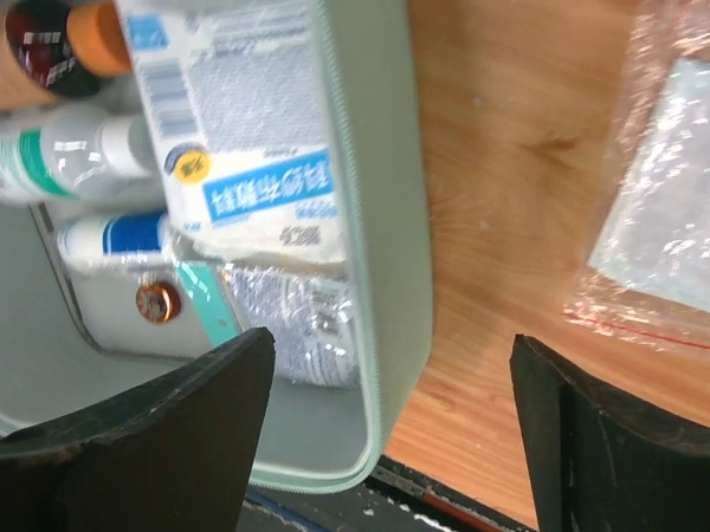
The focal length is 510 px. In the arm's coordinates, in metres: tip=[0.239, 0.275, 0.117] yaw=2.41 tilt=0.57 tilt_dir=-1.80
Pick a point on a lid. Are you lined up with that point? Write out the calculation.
Lid: pixel (96, 40)
Spot straight below the gripper: (465, 239)
Offset right in the picture: about -0.149 m
Offset up in the picture: about 0.089 m
Picture right, in the arm's axes = (cos(yaw), sin(yaw)) = (cos(2.41), sin(2.41)) = (-0.744, 0.668)
Picture up, in the arm's axes = (-sin(yaw), cos(yaw)) = (-0.668, -0.744)
Move = offset right * picture right + offset up * picture up = -0.149 * (-0.744, 0.668) + 0.089 * (-0.668, -0.744) = (0.051, -0.166) m
Goal = tip + move = (0.239, 0.275) + (0.051, -0.166) = (0.290, 0.109) m
Distance to move = sqrt(0.051^2 + (-0.166)^2) = 0.174 m
Lined up (within 0.02 m)? 0.174 >= 0.02, so no
